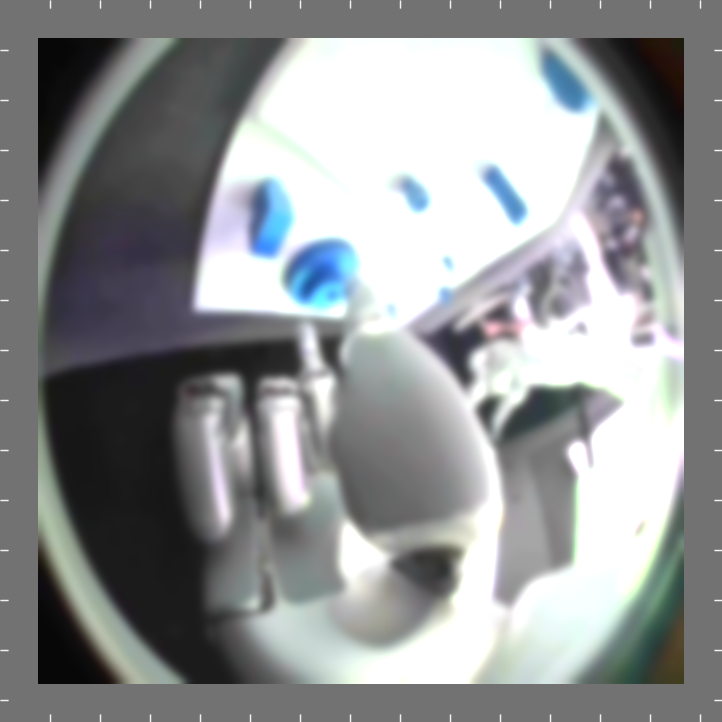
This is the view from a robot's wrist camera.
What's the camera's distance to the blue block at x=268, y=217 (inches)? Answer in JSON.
{"answer_in": 2.3}
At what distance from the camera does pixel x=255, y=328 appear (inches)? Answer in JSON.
{"answer_in": 6.8}
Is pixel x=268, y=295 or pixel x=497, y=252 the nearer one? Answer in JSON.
{"answer": "pixel x=268, y=295"}
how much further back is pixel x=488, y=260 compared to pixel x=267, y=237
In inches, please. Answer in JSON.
{"answer_in": 7.1}
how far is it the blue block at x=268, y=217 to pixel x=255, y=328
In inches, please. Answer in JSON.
{"answer_in": 5.3}
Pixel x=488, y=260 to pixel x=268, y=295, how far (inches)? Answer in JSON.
{"answer_in": 13.1}
